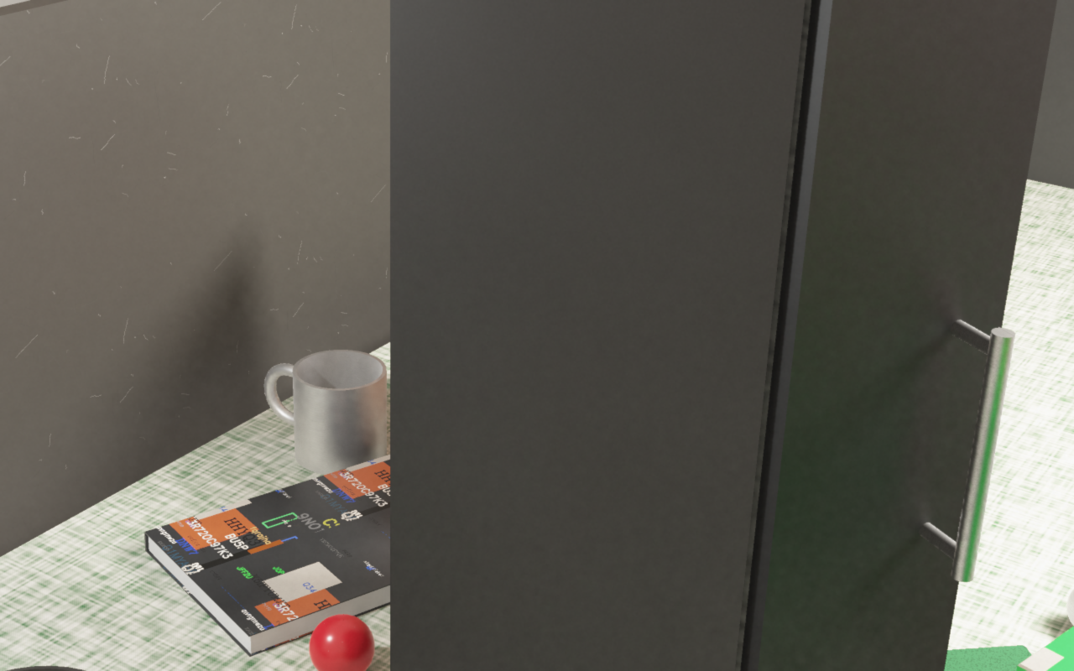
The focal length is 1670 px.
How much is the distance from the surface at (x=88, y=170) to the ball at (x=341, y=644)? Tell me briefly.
approx 0.451 meters
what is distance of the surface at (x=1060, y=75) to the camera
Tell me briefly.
The surface at (x=1060, y=75) sits about 2.005 meters away.
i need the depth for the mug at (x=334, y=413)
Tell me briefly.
Looks like 1.311 meters.
